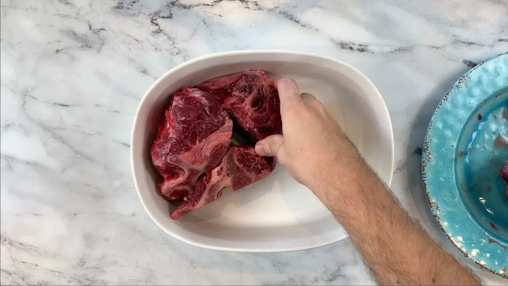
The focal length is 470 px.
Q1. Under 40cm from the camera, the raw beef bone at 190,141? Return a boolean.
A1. False

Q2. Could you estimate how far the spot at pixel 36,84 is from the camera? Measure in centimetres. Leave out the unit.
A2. 64.9

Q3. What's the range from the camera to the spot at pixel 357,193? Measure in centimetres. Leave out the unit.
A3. 52.3

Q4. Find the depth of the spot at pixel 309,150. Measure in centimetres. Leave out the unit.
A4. 54.0

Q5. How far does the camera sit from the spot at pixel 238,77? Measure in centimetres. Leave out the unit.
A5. 59.5

